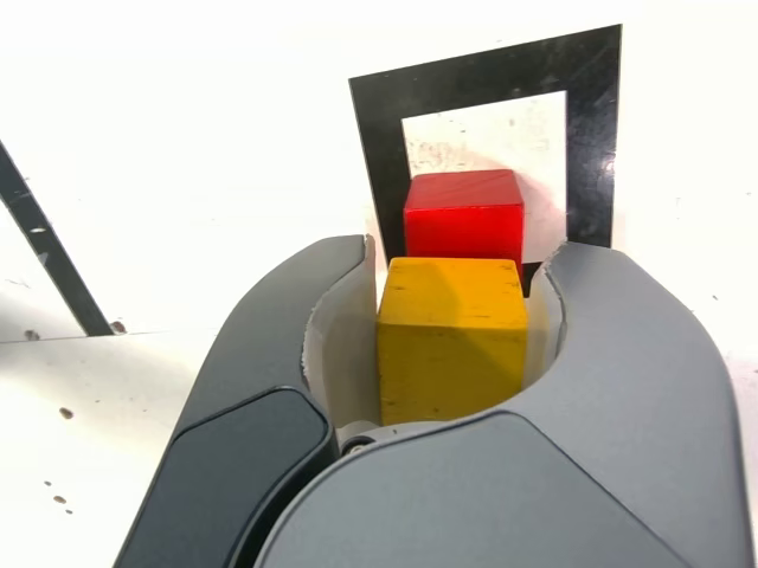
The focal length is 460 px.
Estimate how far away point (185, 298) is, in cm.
24.7
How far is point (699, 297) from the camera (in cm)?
20.1
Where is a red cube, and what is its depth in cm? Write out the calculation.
Pixel: (462, 213)
Edge pixels: (404, 221), (522, 221)
Apparent size = 522 - 404 = 118 px
Real size ≈ 4.0 cm
Distance = focal length · real size / apparent size = 460 · 4.0 / 118 = 15.6 cm
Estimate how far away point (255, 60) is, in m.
0.180
